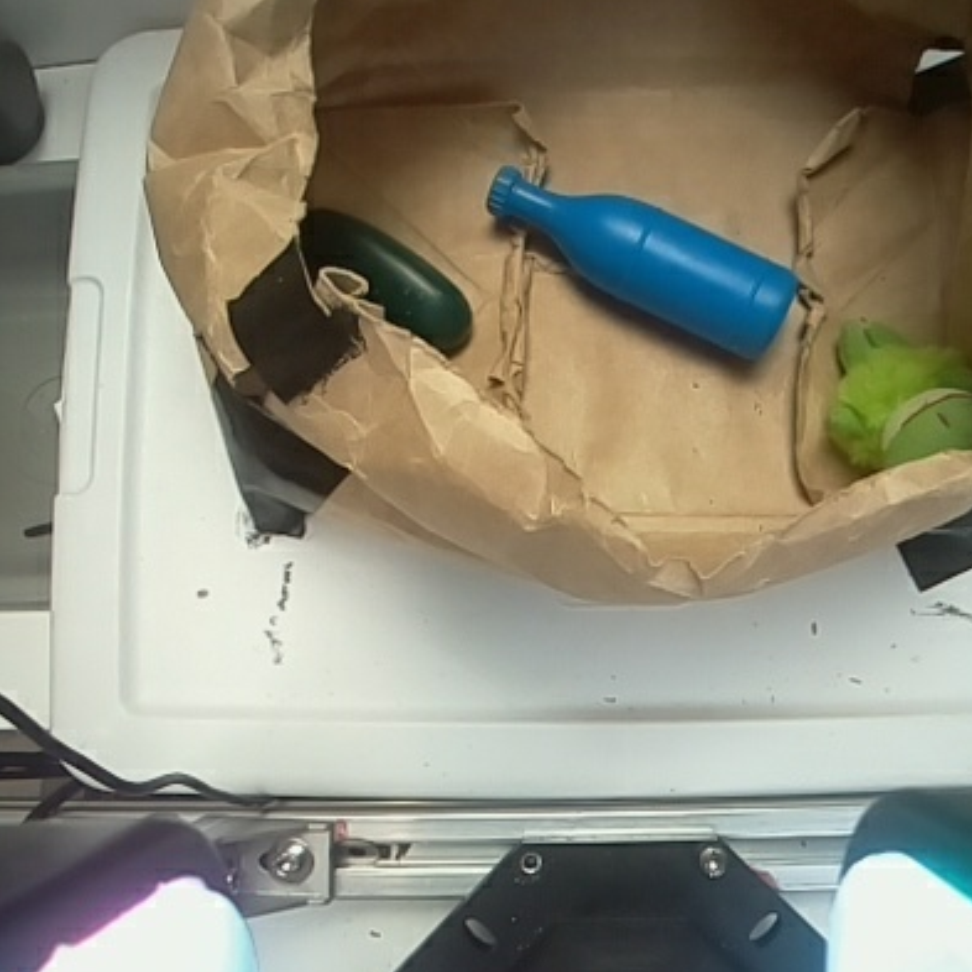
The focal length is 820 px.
<question>Should the operator aim the camera further right or left to push the blue bottle at pixel (654,260) out of the frame sooner?</question>
<answer>left</answer>
<question>Suppose the lens faces south horizontally: is the blue bottle at pixel (654,260) more to the west or east of the image centre?</question>
<answer>west</answer>
